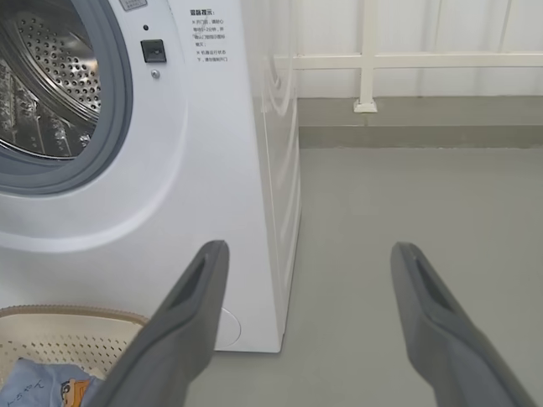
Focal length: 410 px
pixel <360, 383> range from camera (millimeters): 593
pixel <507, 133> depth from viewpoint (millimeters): 1158
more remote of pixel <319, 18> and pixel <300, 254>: pixel <319, 18>
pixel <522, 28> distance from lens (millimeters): 1171
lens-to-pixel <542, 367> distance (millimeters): 579
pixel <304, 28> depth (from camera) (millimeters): 1269
